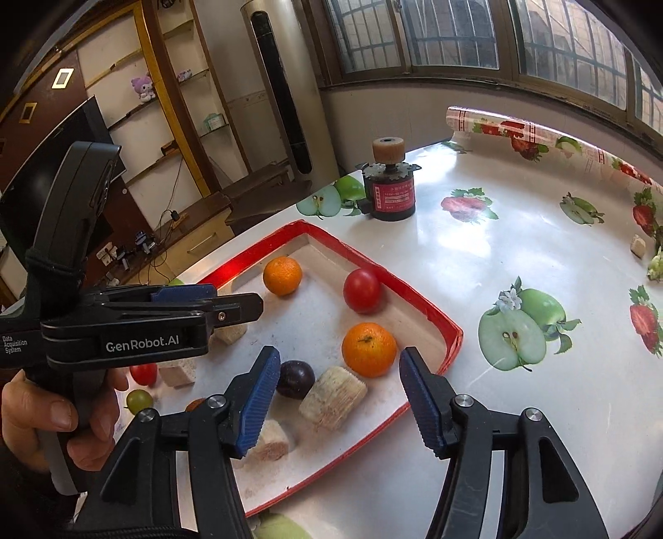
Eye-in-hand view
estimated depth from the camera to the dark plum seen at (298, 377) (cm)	15.2
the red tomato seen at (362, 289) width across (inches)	1.1
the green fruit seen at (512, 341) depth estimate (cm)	15.4
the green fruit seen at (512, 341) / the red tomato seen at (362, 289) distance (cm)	12.2
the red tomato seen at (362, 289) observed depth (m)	0.184
